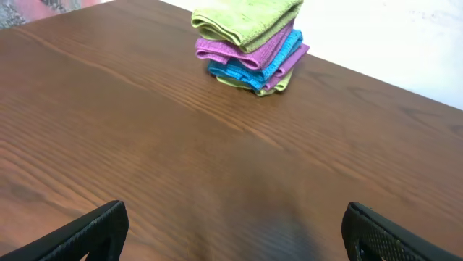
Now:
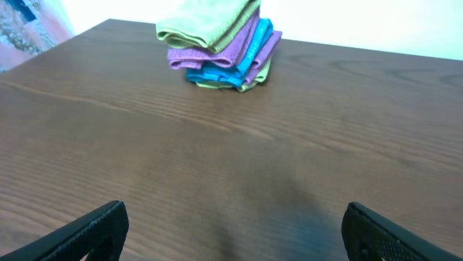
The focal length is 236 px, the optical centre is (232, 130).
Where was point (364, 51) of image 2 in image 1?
[382, 83]
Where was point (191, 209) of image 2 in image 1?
[192, 200]
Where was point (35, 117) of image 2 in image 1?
[51, 74]
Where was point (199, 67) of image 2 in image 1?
[225, 62]
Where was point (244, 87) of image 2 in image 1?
[262, 92]
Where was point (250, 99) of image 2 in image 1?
[266, 105]
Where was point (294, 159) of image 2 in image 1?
[300, 173]
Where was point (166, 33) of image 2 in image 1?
[201, 22]
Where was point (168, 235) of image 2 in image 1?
[166, 221]
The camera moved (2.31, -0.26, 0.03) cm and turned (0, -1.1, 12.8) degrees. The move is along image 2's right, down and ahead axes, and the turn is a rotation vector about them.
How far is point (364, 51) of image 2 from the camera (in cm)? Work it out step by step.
In image 1: (382, 83)
Lens distortion: small
Without the rotation = (382, 83) rotated by (0, 1.1, -12.8) degrees = (374, 49)
Disparity in x = 374 - 364 = 10 px
Pixels from centre = 374 - 232 = 142 px
Depth = (focal length × move right - pixels from centre × move ahead) / disparity = (236 × 2.31 - 142 × 0.03) / 10 = (545.16 - 4.26) / 10 = 540.9 / 10 = 54.1 cm
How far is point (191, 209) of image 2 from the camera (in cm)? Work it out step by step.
In image 1: (192, 200)
Lens distortion: small
Without the rotation = (192, 200) rotated by (0, 1.1, -12.8) degrees = (213, 206)
Disparity in x = 213 - 191 = 22 px
Pixels from centre = 213 - 232 = -19 px
Depth = (focal length × move right - pixels from centre × move ahead) / disparity = (236 × 2.31 - (-19) × 0.03) / 22 = (545.16 - (-0.57)) / 22 = 545.73 / 22 = 24.8 cm
